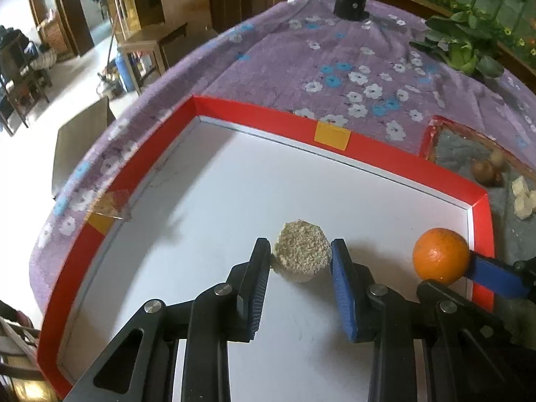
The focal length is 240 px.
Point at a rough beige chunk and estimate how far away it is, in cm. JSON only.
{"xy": [302, 256], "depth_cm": 10.8}
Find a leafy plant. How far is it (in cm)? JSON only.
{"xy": [463, 48], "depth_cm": 27.2}
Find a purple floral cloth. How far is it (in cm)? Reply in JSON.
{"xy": [340, 55], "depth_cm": 27.7}
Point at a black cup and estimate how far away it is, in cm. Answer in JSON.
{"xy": [352, 4], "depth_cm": 33.4}
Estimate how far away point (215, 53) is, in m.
0.246
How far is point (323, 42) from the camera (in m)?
0.293
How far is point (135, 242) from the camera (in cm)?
12.9
